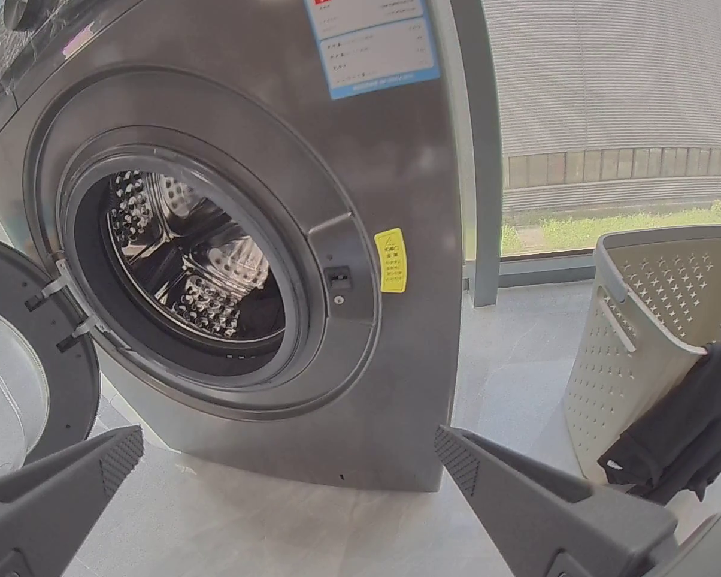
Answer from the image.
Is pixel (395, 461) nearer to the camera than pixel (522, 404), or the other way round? pixel (395, 461)
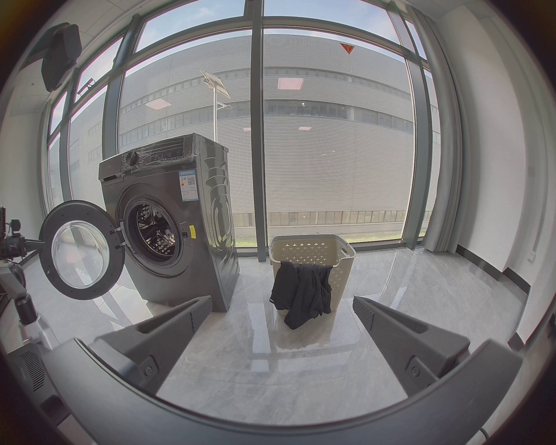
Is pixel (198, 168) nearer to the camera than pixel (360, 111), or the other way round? pixel (198, 168)
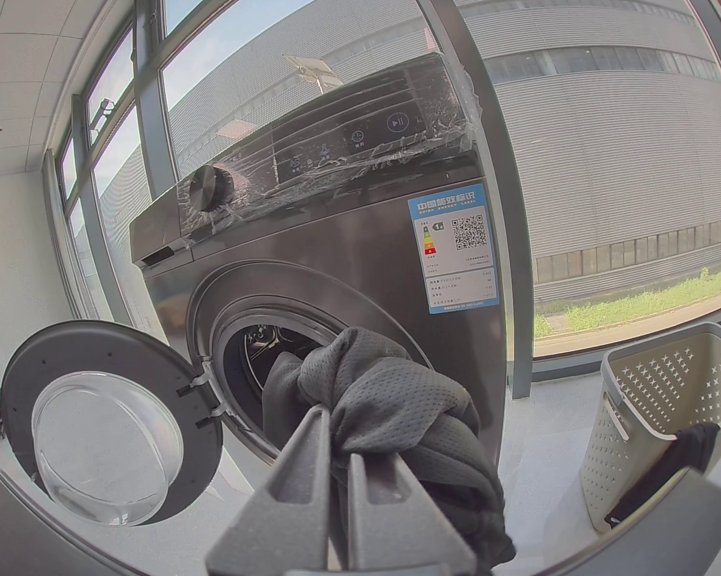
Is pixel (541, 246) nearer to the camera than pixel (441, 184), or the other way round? pixel (441, 184)
